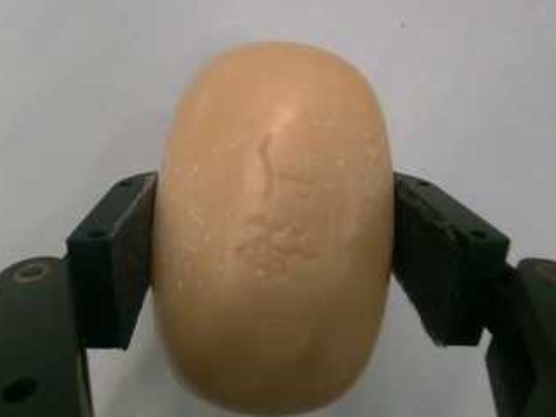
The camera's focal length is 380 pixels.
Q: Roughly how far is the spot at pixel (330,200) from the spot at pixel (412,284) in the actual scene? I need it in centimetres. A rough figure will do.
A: 3
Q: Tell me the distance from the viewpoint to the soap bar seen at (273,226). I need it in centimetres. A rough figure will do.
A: 8
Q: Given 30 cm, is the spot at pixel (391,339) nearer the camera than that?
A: yep
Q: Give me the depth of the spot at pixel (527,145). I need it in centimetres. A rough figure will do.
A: 15
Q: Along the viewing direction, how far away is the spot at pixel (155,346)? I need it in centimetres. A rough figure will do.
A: 13
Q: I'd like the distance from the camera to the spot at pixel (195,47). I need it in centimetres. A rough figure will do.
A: 14
